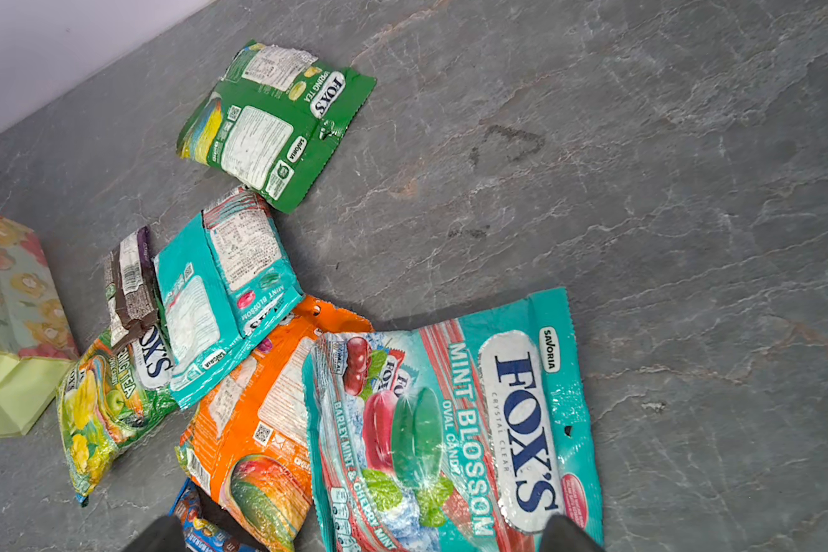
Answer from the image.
(1) Sliding a ruler held flat across the picture from its bottom edge upward, which of the teal packet at (x=452, y=450) or the green packet at (x=265, y=128) does the ruler reach first?
Solution: The teal packet
(2) Suppose the orange packet at (x=244, y=442) is centered in the frame; which way should the camera turn to center the teal packet at (x=452, y=450) instead, left or right?
Solution: Right
(3) Cutting the print down the middle and keeping only the left piece, would you still have most of the green packet at (x=265, y=128)?
Solution: Yes
(4) To help someone find the teal packet at (x=452, y=450), should I tell them to look right of the orange packet at (x=244, y=442) in the image?
Solution: Yes
(5) Which is safer from a crop that removes the top part of the photo, the teal packet at (x=452, y=450) or the green packet at (x=265, y=128)?
Solution: The teal packet
(6) To make more packing room between the gripper and the green packet at (x=265, y=128), which direction should the green packet at (x=265, y=128) be pushed, as seen from the camera, left or right?
Solution: Left
